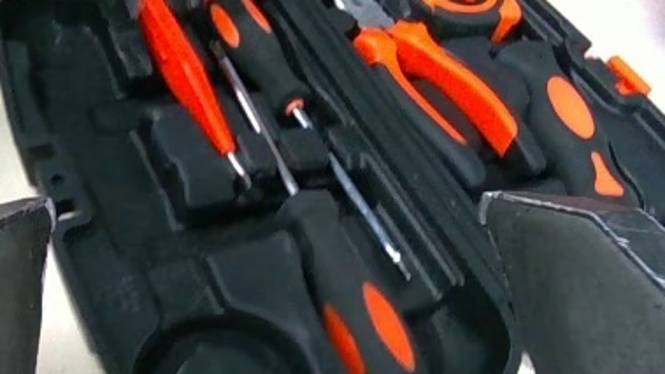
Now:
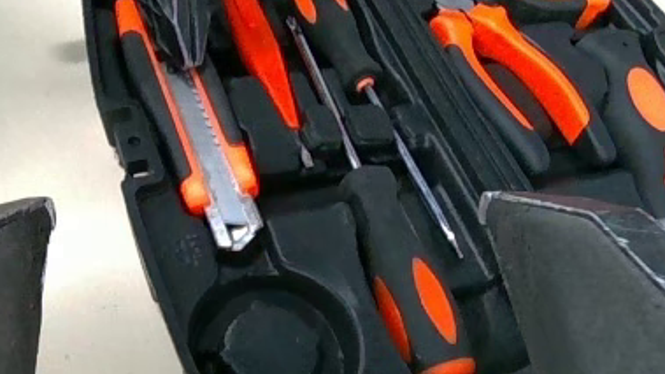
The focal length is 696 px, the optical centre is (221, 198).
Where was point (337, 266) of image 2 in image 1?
[285, 298]
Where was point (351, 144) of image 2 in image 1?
[287, 169]
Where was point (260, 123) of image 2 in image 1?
[191, 153]
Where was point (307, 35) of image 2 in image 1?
[232, 59]
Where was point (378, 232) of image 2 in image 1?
[323, 259]
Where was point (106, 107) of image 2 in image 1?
[25, 144]
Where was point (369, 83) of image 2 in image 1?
[298, 105]
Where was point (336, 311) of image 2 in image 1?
[287, 347]
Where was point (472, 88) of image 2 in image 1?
[402, 105]
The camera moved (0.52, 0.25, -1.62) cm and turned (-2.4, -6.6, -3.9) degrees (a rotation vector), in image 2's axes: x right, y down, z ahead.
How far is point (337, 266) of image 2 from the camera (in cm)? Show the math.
Match in image 1: (285, 298)
Lens distortion: small
With the camera's turn undone = (285, 298) rotated by (2.4, 6.6, 3.9) degrees = (360, 277)
Parallax in x = 360 - 337 = 23 px
Pixels from centre = 360 - 221 = 139 px
Depth = (focal length × move right - pixels from centre × move ahead) / parallax = (696 × 0.52 - 139 × (-1.62)) / 23 = (361.92 - (-225.18)) / 23 = 587.1 / 23 = 25.5 cm
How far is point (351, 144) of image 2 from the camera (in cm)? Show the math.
Match in image 1: (287, 169)
Lens distortion: small
With the camera's turn undone = (287, 169) rotated by (2.4, 6.6, 3.9) degrees = (372, 146)
Parallax in x = 372 - 351 = 21 px
Pixels from centre = 372 - 221 = 151 px
Depth = (focal length × move right - pixels from centre × move ahead) / parallax = (696 × 0.52 - 151 × (-1.62)) / 21 = (361.92 - (-244.62)) / 21 = 606.54 / 21 = 28.9 cm
